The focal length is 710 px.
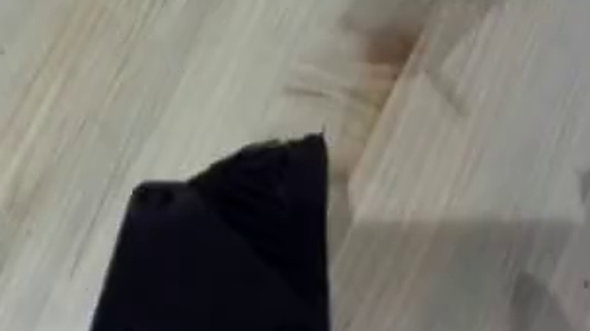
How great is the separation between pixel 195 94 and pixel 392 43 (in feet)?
0.301

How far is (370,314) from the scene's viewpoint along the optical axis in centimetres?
29.6

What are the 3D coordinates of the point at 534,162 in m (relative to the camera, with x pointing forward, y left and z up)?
(0.293, -0.100, 0.001)

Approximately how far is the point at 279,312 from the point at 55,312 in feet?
0.646

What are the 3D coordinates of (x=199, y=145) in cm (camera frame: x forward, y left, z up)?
(31.9, 4.2, 0.9)

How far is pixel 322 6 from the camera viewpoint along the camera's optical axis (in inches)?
12.55

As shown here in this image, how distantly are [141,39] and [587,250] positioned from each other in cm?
21.6

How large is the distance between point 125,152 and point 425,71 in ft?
0.456

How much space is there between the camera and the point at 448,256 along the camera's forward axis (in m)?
0.293

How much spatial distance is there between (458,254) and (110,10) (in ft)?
0.640

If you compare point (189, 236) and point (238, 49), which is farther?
point (238, 49)

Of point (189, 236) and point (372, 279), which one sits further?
point (372, 279)

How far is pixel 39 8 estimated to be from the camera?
34.3cm

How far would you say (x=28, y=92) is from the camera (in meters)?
0.337

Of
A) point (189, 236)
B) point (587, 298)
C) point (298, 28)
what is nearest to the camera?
point (189, 236)

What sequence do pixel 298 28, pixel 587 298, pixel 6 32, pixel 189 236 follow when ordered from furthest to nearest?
pixel 6 32
pixel 298 28
pixel 587 298
pixel 189 236

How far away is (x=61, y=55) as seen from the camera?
13.27 inches

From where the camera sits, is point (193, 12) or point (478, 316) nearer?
point (478, 316)

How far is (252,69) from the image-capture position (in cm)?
32.0

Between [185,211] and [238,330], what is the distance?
39mm

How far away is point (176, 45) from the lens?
328 millimetres

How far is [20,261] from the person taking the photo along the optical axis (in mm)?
325

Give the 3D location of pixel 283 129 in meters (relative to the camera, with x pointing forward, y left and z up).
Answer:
(0.313, 0.005, 0.016)
